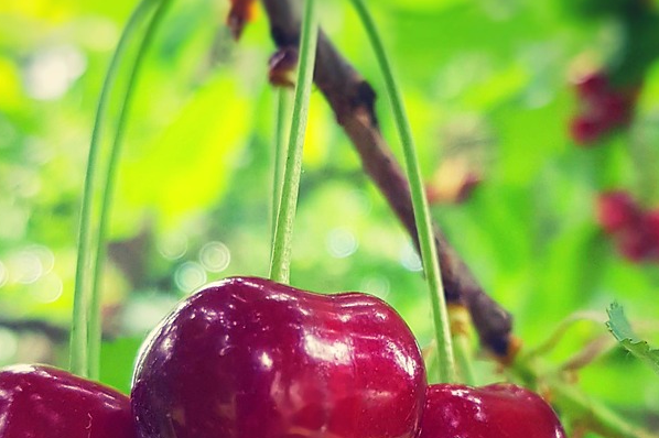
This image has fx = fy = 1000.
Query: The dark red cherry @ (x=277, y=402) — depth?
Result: 7.2 cm from the camera.
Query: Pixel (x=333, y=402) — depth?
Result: 7.3 cm from the camera.
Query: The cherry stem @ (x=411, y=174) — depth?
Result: 9.2 cm from the camera.
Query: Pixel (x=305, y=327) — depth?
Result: 7.3 cm from the camera.
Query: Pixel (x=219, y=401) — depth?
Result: 7.2 cm from the camera.
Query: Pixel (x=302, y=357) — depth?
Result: 7.2 cm from the camera.
